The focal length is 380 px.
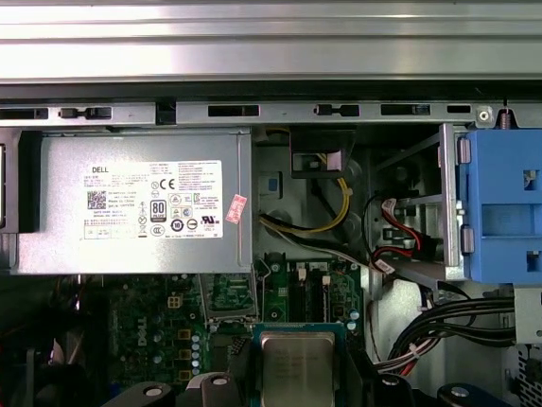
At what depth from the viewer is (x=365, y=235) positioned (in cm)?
35.4

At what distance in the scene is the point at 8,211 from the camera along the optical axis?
0.642 feet

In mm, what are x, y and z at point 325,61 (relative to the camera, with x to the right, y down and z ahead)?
(28, -72, 189)

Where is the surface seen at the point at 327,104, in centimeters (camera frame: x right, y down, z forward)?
(3.0, -5.3, 19.9)

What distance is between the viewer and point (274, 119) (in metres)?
0.199

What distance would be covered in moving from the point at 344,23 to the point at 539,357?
32.7 cm

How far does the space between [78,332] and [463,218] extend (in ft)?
0.863

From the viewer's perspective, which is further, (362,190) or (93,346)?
(362,190)

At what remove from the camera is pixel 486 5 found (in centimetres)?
18.4

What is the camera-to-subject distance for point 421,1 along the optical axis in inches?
7.24

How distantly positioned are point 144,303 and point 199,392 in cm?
25.8

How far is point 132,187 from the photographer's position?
20.7 cm

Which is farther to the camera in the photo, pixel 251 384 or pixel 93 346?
pixel 93 346

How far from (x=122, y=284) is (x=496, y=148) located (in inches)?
12.36

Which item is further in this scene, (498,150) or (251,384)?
(498,150)

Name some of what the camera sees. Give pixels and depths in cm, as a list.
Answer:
- grey metal power supply box [125, 202]: 20.7 cm
- blue plastic drive bracket [504, 207]: 20.0 cm

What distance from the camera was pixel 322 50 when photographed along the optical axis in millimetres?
189

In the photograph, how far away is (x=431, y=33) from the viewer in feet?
0.613
